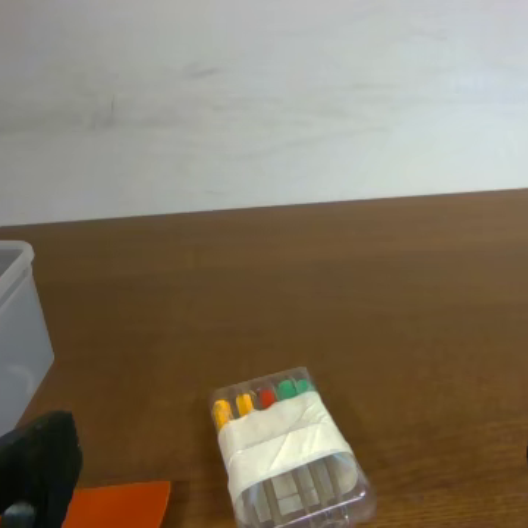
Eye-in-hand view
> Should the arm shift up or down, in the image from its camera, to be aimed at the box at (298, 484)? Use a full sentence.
In image space, the end effector points at the box at (298, 484) after moving down.
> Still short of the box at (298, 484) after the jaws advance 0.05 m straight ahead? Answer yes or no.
Yes.
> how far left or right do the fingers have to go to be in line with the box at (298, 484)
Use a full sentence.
To line the gripper up with the box at (298, 484), it needs to move 0.004 m to the left.
